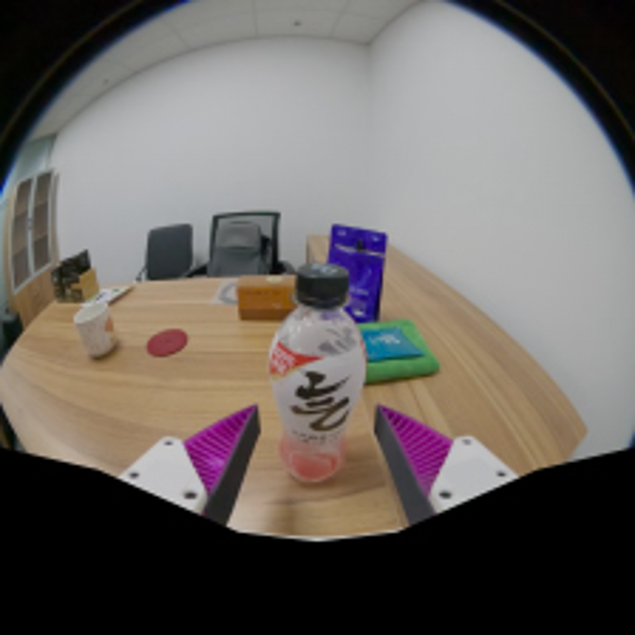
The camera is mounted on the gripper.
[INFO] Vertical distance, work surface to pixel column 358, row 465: 0mm
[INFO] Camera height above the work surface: 252mm
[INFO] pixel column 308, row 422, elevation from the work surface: 116mm
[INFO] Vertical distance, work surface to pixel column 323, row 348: 172mm
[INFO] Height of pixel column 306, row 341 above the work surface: 175mm
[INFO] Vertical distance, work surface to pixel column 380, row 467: 0mm
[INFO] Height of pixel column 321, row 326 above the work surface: 183mm
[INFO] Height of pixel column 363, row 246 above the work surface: 159mm
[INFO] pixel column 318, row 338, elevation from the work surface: 177mm
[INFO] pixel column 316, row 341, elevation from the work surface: 176mm
